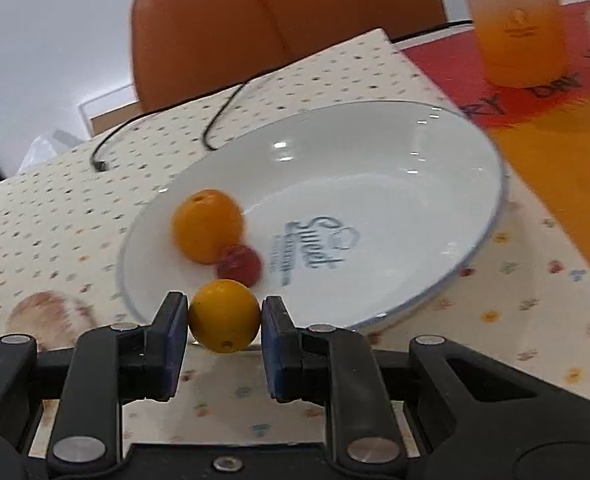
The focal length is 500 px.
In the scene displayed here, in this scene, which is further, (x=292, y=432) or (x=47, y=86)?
(x=47, y=86)

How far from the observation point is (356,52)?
0.517 meters

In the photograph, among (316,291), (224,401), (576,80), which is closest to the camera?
(224,401)

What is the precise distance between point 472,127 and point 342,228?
0.295 ft

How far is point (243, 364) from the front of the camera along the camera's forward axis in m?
0.224

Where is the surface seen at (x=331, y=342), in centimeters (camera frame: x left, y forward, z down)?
(-0.8, 9.9, 2.0)

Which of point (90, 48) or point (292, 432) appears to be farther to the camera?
point (90, 48)

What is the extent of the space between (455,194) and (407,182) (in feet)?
0.135

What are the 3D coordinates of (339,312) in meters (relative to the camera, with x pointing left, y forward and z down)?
(-0.021, 0.229, 0.033)

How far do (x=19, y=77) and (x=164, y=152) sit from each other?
153.9cm

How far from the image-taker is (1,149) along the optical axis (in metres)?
1.744

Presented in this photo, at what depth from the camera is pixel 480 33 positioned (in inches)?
14.00

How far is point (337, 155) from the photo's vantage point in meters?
0.316

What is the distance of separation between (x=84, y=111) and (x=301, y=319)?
1.716 m

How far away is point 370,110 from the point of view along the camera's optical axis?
1.017 ft

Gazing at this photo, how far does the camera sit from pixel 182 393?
21.9cm

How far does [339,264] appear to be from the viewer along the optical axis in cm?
25.4
